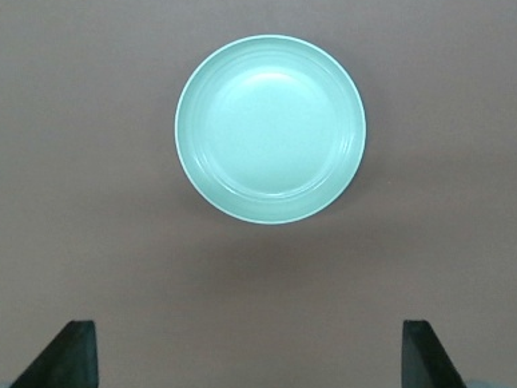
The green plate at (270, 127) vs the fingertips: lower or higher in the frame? higher
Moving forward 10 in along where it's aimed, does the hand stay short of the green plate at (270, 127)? yes
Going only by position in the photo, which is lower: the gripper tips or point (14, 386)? point (14, 386)
